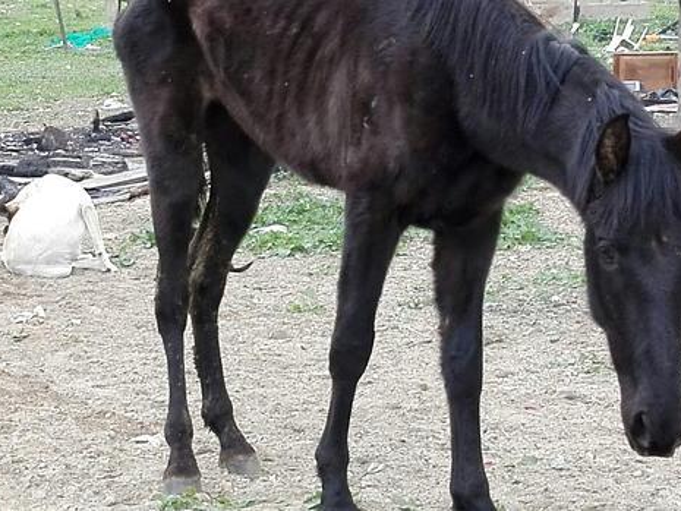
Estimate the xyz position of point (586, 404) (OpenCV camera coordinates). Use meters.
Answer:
(1.11, 0.68, 6.29)

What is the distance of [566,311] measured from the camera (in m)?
7.93

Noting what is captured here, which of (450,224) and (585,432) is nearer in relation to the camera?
(450,224)

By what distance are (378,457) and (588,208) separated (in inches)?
77.6

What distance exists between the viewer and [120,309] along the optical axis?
841 centimetres

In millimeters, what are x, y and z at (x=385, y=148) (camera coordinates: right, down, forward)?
(148, -349, 4534)

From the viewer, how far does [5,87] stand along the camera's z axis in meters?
22.3

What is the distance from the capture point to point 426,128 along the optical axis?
4.46 metres

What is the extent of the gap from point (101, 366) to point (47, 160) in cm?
692

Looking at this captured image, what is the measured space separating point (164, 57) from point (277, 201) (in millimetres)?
5956

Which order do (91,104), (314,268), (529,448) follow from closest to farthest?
(529,448) < (314,268) < (91,104)

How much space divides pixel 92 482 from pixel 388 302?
337cm

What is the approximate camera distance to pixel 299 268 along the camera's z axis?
369 inches

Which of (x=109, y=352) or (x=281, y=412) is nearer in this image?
(x=281, y=412)

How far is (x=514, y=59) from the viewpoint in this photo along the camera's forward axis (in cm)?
436

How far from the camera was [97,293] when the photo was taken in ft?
29.0

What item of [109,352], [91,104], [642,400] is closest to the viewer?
[642,400]

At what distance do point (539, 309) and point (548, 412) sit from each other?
1.85 m

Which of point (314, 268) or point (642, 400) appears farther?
point (314, 268)

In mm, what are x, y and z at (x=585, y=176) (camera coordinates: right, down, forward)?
(694, -225, 3949)

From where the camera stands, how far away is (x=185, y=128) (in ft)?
18.0

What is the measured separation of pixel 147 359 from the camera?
7.25 m

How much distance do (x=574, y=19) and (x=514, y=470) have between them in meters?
23.3
